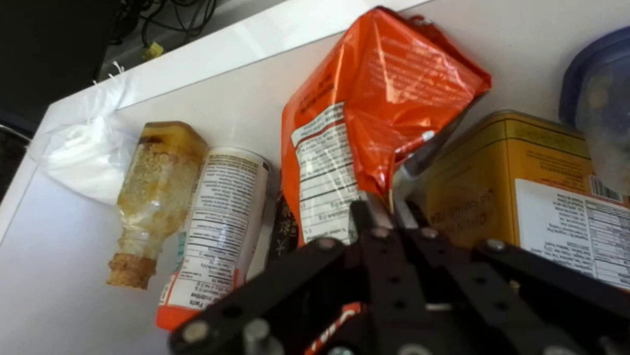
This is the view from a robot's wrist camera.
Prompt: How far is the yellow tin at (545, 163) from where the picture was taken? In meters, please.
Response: 0.203

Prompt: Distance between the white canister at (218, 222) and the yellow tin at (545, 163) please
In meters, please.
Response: 0.208

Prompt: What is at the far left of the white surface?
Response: A clear plastic bag

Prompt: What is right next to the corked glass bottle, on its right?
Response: A white cylindrical container with a nutrition label

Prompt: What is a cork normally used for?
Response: It is used to seal the opening of a bottle.

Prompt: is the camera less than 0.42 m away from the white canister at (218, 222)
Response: yes

